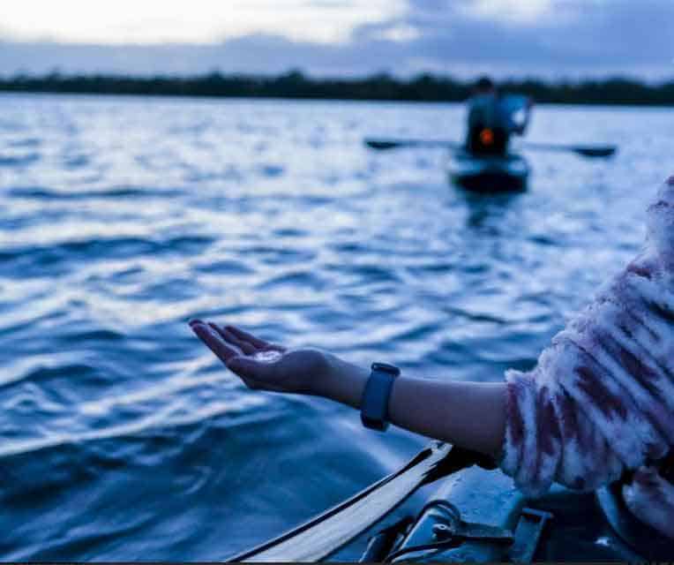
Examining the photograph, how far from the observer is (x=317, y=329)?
6.28 meters

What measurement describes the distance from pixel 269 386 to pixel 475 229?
431 inches

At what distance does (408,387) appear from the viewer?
1759mm

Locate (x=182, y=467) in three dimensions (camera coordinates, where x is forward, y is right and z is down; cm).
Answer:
(396, -75, 90)

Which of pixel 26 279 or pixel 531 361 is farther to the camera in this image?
pixel 26 279

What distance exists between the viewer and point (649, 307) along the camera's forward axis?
60.9 inches

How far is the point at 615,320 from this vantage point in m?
1.58

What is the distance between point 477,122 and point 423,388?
568 inches

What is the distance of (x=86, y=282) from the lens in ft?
24.5

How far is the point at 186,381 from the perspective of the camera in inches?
198

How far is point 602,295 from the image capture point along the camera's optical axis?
1638 mm

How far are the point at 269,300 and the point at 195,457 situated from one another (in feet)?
10.5

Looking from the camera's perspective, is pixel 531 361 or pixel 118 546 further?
pixel 531 361

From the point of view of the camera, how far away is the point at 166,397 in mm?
4766

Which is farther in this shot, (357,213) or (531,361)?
(357,213)

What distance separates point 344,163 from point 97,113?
1187 inches

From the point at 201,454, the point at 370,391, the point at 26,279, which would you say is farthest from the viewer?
the point at 26,279

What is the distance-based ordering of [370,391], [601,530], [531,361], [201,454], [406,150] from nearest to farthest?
[370,391] < [601,530] < [201,454] < [531,361] < [406,150]

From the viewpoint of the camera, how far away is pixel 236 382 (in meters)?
5.09

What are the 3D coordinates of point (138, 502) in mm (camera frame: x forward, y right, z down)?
(3600, -873, 970)

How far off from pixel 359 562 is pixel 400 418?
20.2 inches

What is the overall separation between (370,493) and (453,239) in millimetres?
9427

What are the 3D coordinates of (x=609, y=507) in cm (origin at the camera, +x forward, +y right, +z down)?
(217, 72, 60)
